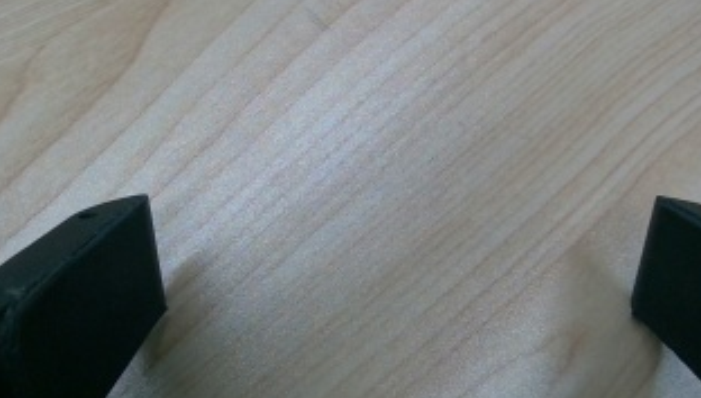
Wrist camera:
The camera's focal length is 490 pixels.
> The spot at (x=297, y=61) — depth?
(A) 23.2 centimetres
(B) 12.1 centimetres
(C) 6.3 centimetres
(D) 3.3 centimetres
(B) 12.1 centimetres
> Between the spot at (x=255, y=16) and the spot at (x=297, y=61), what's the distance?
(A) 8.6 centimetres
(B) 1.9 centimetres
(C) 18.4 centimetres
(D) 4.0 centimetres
(B) 1.9 centimetres
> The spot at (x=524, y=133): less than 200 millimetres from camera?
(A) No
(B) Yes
(B) Yes
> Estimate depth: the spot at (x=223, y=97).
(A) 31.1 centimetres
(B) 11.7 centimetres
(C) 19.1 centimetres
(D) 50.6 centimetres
(B) 11.7 centimetres
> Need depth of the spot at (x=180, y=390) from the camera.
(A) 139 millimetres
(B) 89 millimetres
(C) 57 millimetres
(B) 89 millimetres
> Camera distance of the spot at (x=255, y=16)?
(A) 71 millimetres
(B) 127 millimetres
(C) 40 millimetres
(B) 127 millimetres
